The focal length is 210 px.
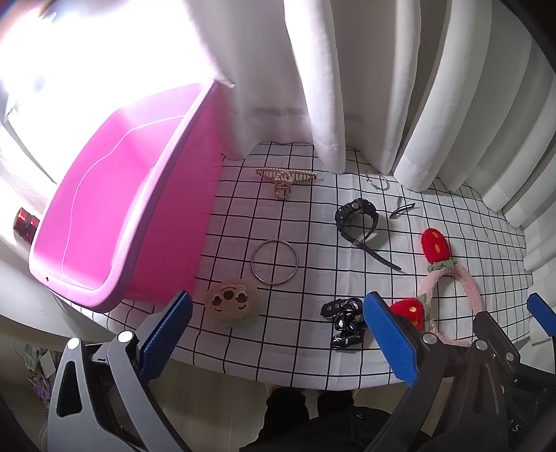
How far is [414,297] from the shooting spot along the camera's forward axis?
10.07 inches

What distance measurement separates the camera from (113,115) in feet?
0.94

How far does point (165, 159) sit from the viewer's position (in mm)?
177

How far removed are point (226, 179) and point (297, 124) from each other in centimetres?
18.4

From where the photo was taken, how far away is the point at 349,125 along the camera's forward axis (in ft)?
1.26

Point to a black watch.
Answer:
(358, 219)

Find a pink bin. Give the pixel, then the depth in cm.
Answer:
(115, 195), 33.7 cm

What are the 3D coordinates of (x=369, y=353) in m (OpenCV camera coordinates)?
(0.130, 0.170, 0.245)

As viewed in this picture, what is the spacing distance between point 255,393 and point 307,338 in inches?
31.74

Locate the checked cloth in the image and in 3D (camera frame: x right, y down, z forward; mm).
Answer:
(306,229), at (47, -2, 342)

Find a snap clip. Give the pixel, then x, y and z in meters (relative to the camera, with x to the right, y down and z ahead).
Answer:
[401,209], at (0.231, -0.041, 0.349)

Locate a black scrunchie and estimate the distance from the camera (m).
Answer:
(344,323), 0.241 m

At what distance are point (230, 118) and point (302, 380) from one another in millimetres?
433

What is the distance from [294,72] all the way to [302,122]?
112mm

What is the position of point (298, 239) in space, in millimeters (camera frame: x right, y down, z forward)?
(34, 12, 336)

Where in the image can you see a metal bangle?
(275, 263)

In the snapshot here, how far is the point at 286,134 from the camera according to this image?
0.43 meters

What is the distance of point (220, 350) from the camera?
25.9 centimetres

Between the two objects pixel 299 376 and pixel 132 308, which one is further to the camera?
pixel 132 308

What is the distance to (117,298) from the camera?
4.87 inches

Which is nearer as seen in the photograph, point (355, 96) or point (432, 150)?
point (432, 150)

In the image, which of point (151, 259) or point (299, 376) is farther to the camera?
point (299, 376)

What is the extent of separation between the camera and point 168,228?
21.5cm
